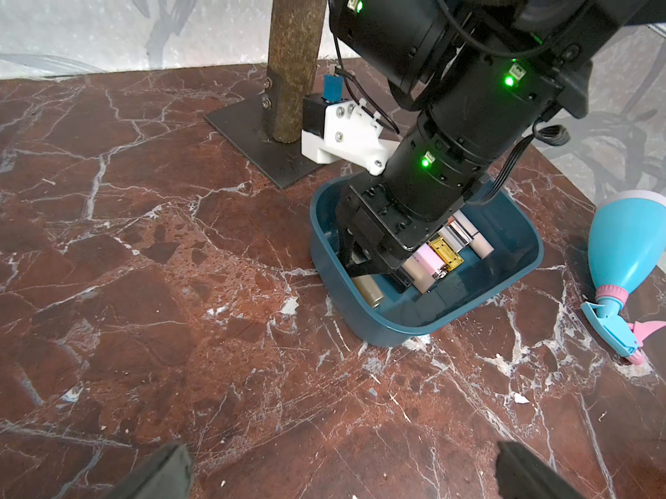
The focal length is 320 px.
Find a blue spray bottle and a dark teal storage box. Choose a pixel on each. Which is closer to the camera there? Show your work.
Blue spray bottle: pixel (632, 220), depth ≈ 41.4 cm
Dark teal storage box: pixel (409, 314), depth ≈ 33.3 cm
Compare the depths: 33.3 < 41.4
Closer: dark teal storage box
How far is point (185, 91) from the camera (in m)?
0.418
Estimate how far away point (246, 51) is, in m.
0.505
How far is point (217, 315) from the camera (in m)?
0.283
